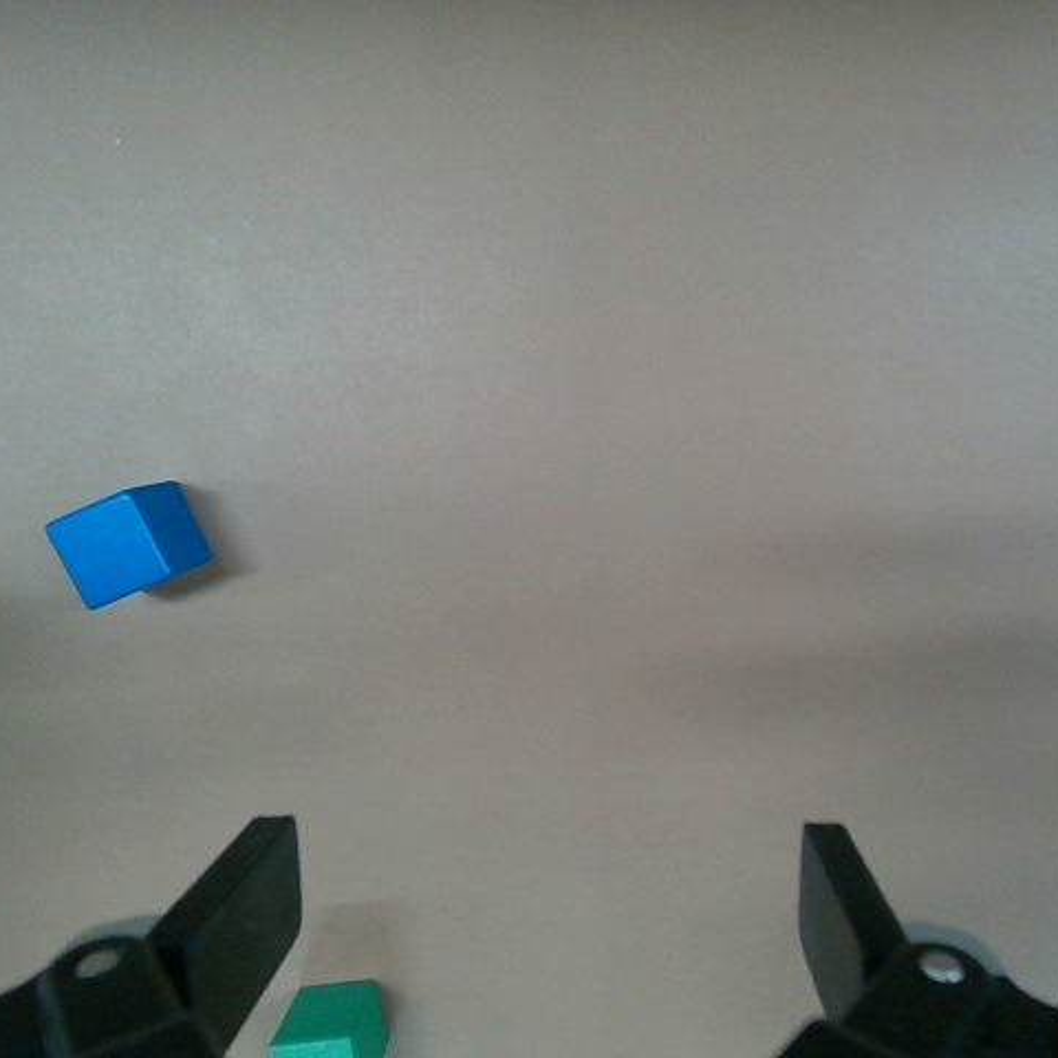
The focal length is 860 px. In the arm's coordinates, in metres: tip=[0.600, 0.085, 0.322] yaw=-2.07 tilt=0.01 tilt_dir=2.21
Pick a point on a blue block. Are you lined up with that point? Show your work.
Blue block: pixel (137, 538)
Where the gripper would land: (594, 564)
Gap right in the picture ≈ -0.230 m
Gap up in the picture ≈ 0.026 m
Picture right, in the arm's axes = (cos(yaw), sin(yaw)) = (cos(-2.07), sin(-2.07)) = (-0.479, -0.878)
Picture up, in the arm's axes = (-sin(yaw), cos(yaw)) = (0.878, -0.479)
Move = gap right × picture right + gap up × picture up = -0.230 × (-0.479, -0.878) + 0.026 × (0.878, -0.479) = (0.133, 0.189) m
New position = tip + move = (0.600, 0.085) + (0.133, 0.189) = (0.733, 0.274) m
Length of the move = √(0.133² + 0.189²) = 0.231 m
Lined up (within 0.02 m)? 0.231 ≥ 0.02, so no
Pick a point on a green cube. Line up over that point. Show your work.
Green cube: pixel (333, 1019)
Where the gripper would land: (594, 564)
Gap right in the picture ≈ -0.158 m
Gap up in the picture ≈ -0.265 m
Picture right, in the arm's axes = (cos(yaw), sin(yaw)) = (cos(-2.07), sin(-2.07)) = (-0.479, -0.878)
Picture up, in the arm's axes = (-sin(yaw), cos(yaw)) = (0.878, -0.479)
Move = gap right × picture right + gap up × picture up = -0.158 × (-0.479, -0.878) + (-0.265) × (0.878, -0.479) = (-0.157, 0.266) m
New position = tip + move = (0.600, 0.085) + (-0.157, 0.266) = (0.443, 0.351) m
Length of the move = √((-0.157)² + 0.266²) = 0.309 m
Lined up to begin with (within 0.02 m)? 0.309 ≥ 0.02, so no
